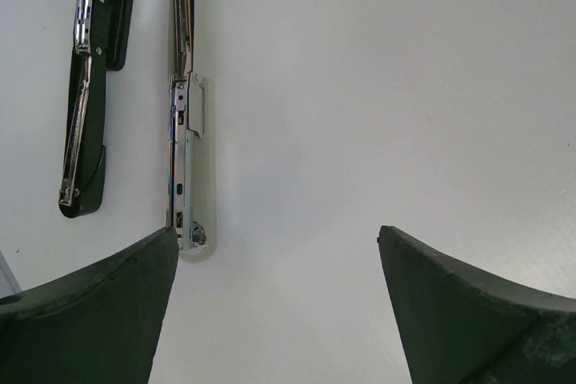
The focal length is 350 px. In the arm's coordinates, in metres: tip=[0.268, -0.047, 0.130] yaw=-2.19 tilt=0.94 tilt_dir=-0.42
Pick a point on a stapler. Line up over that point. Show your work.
Stapler: pixel (86, 135)
Going straight down, the gripper lands at: (322, 221)
Offset right in the picture ≈ -0.197 m
Offset up in the picture ≈ 0.073 m
Picture right, in the arm's axes = (cos(yaw), sin(yaw)) = (cos(-2.19), sin(-2.19)) = (-0.580, -0.814)
Picture up, in the arm's axes = (-sin(yaw), cos(yaw)) = (0.814, -0.580)
Move = offset right · picture right + offset up · picture up = -0.197 · (-0.580, -0.814) + 0.073 · (0.814, -0.580) = (0.174, 0.118) m
New position = tip + move = (0.268, -0.047) + (0.174, 0.118) = (0.442, 0.071) m
Length of the move = √(0.174² + 0.118²) = 0.210 m
Lined up before moving (within 0.02 m)? 0.210 ≥ 0.02, so no
